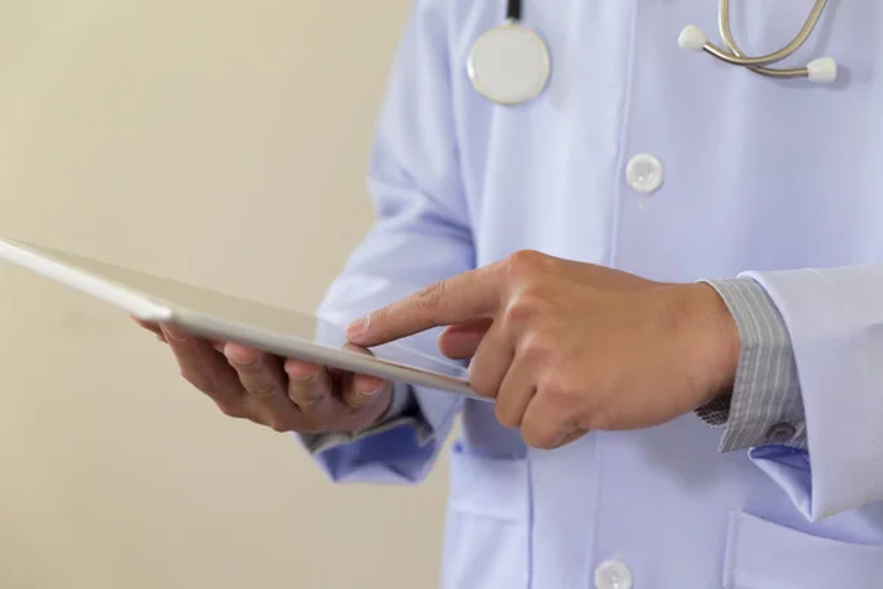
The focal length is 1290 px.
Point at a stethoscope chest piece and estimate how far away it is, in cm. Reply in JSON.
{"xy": [509, 64], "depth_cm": 70.8}
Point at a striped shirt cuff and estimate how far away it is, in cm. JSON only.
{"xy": [758, 376], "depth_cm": 58.4}
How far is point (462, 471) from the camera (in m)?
0.761
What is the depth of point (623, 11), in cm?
67.6
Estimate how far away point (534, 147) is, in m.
0.725
